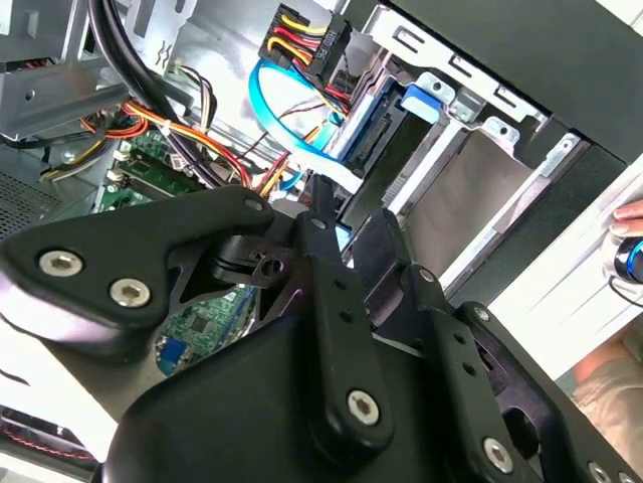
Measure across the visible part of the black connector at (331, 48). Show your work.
True size ≈ 2.5 cm
Edges: (314, 84), (345, 20)
Size in the image = √((345 − 314)² + (84 − 20)²) = 71 px
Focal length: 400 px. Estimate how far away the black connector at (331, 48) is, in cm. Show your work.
Distance from the camera = focal length × true size / size in the image = 400 × 2.5 / 71 = 14.1 cm
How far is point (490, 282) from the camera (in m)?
0.192
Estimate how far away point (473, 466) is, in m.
0.064
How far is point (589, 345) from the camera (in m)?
0.427
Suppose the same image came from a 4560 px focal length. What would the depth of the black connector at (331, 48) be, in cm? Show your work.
Distance from the camera = focal length × true size / size in the image = 4560 × 2.5 / 71 = 160.6 cm
